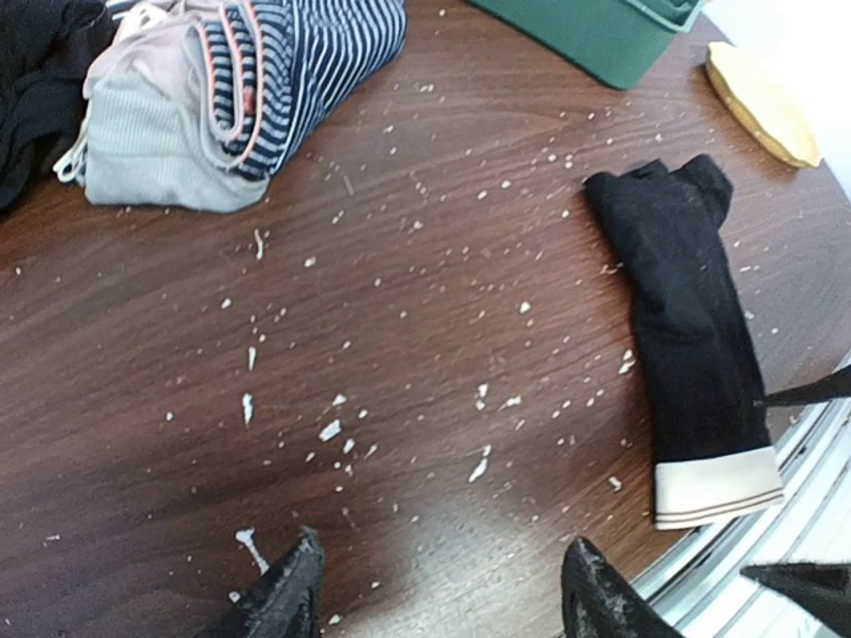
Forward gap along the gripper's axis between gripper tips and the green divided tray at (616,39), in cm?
28.2
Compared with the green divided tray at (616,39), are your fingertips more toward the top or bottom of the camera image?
bottom
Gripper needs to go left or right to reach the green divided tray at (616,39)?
right
